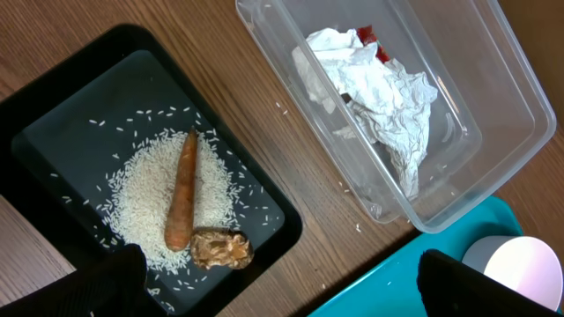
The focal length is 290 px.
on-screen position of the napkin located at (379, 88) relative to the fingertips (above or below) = above
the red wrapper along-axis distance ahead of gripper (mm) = 275
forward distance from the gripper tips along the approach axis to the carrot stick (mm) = 167
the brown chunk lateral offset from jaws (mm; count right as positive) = -64
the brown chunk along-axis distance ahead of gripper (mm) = 155
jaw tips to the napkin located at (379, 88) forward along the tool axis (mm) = 231
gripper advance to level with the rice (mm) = 177
